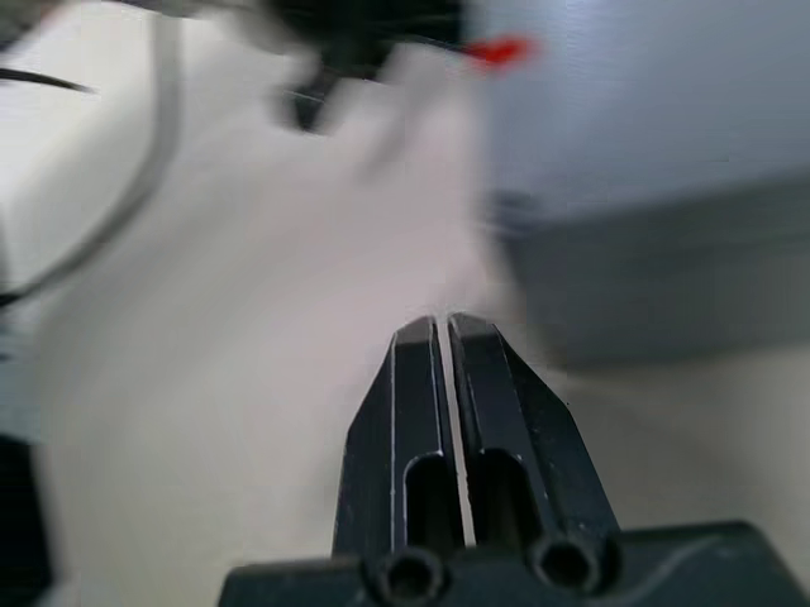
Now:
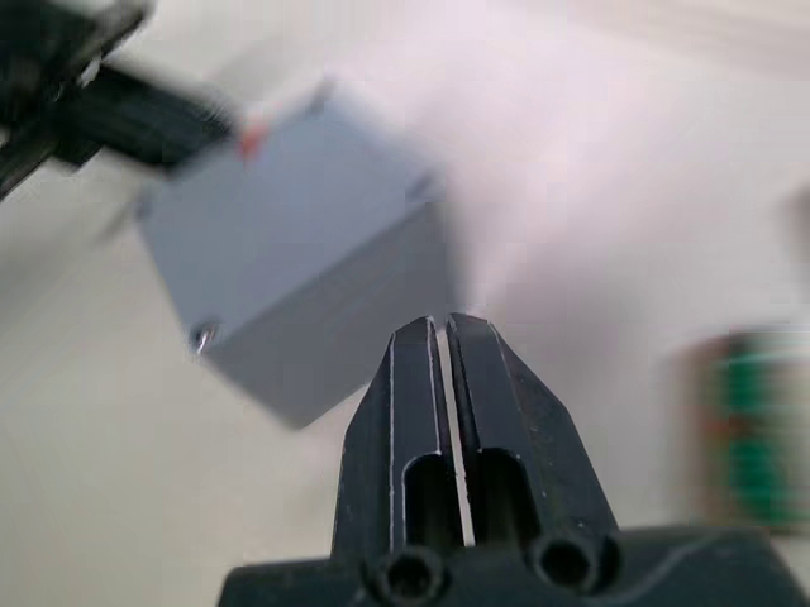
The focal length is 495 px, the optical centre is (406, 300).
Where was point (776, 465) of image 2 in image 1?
out of view
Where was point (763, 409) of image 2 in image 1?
out of view
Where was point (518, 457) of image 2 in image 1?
on the gripper
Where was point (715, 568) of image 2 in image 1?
on the gripper
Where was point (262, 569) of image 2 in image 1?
on the gripper
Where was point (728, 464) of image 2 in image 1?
out of view
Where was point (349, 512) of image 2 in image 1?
on the gripper
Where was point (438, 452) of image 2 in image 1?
on the gripper
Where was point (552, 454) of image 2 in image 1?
on the gripper
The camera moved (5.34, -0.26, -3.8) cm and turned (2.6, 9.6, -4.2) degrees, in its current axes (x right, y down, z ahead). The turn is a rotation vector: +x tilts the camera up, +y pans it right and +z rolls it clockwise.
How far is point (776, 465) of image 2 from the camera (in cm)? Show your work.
In image 1: out of view, so can't triangulate
Depth by eye: about 12.4 cm
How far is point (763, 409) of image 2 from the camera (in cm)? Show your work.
In image 1: out of view, so can't triangulate
Depth by eye: about 13.3 cm
